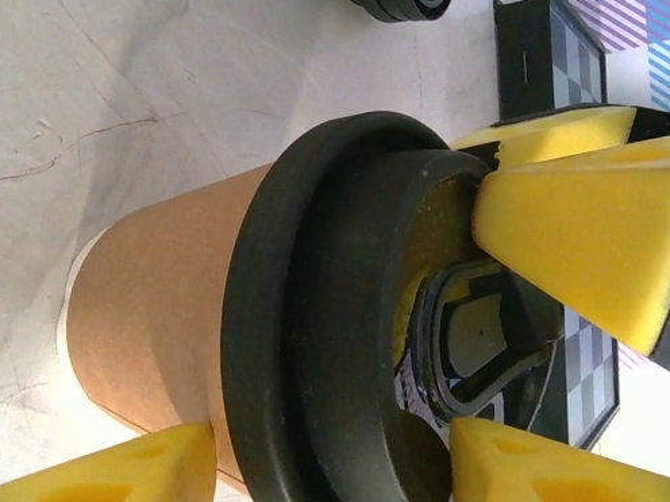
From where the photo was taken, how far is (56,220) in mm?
141

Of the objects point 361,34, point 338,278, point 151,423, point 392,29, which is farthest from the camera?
point 392,29

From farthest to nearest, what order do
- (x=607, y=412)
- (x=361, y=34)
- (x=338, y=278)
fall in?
1. (x=607, y=412)
2. (x=361, y=34)
3. (x=338, y=278)

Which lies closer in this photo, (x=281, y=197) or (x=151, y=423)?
(x=281, y=197)

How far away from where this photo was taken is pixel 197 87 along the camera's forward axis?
0.180 meters

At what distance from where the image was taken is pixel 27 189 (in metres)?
0.135

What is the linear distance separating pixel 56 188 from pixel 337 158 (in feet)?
0.303

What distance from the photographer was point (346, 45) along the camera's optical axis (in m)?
0.250

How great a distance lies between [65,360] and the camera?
0.142 meters

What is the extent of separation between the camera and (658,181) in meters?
0.087

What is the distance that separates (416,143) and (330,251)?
0.125 ft

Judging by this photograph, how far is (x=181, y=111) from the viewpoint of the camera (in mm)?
175

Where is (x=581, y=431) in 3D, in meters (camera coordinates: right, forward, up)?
(0.190, 0.412, -0.139)

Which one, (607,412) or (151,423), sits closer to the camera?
(151,423)

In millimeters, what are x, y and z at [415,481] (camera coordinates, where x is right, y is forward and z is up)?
(12, 79, -34)

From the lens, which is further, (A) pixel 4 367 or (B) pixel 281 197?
(A) pixel 4 367

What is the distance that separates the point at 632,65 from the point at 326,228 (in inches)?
23.66

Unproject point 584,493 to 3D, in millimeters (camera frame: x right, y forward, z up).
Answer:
(33, 71, -32)

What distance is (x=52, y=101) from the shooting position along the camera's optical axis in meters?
0.141

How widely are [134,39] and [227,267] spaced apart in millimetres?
108

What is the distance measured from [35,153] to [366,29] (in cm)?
18.1

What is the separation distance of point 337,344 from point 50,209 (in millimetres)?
103

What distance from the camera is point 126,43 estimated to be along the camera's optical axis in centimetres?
15.9
